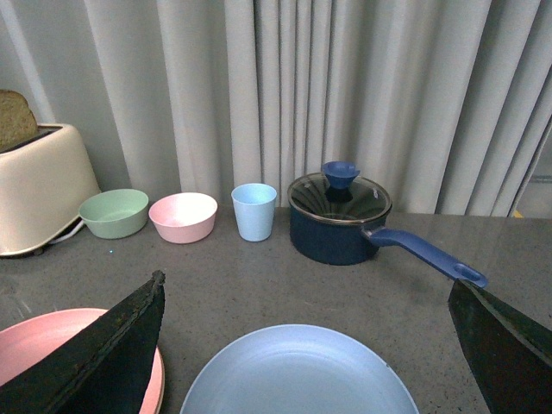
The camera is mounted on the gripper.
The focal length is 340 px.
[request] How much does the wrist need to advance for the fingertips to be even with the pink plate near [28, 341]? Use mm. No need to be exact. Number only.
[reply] 180
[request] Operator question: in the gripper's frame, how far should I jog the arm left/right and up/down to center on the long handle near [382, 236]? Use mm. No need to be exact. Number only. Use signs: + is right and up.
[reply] [135, -193]
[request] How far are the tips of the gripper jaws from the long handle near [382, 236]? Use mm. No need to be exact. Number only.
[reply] 390
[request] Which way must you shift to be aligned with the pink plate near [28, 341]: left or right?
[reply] left
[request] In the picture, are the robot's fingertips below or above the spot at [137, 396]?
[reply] above
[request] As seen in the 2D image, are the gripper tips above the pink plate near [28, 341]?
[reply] yes
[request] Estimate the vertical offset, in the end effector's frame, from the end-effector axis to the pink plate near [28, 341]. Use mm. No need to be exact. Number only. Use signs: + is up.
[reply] -247
